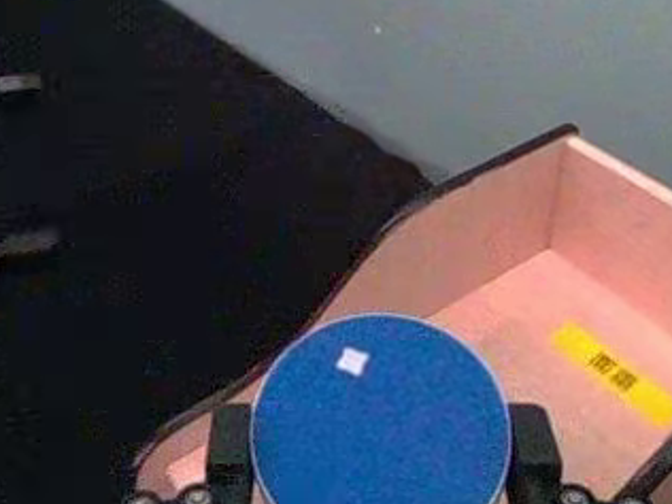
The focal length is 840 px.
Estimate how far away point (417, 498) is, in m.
0.144
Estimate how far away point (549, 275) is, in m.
0.327
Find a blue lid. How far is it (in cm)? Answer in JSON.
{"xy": [381, 430], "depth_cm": 15.0}
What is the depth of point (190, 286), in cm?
45.0
